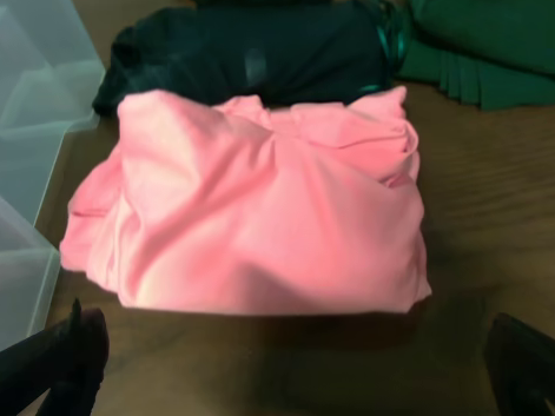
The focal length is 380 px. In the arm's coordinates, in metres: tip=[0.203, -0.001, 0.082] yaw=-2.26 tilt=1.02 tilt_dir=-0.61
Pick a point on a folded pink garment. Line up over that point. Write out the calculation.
Folded pink garment: pixel (264, 216)
Going straight down, the gripper lands at: (322, 393)
Offset right in the image ≈ -0.014 m
Offset up in the image ≈ 0.050 m
Image right, in the arm's axes = (cos(yaw), sin(yaw)) = (cos(-2.26), sin(-2.26)) = (-0.636, -0.772)
Image up, in the arm's axes = (-sin(yaw), cos(yaw)) = (0.772, -0.636)
Move = offset right × image right + offset up × image up = -0.014 × (-0.636, -0.772) + 0.050 × (0.772, -0.636) = (0.048, -0.021) m
New position = tip + move = (0.203, -0.001) + (0.048, -0.021) = (0.251, -0.022) m
Distance to move = √(0.048² + (-0.021)²) = 0.052 m
Lined up already (within 0.02 m)? 0.052 ≥ 0.02, so no
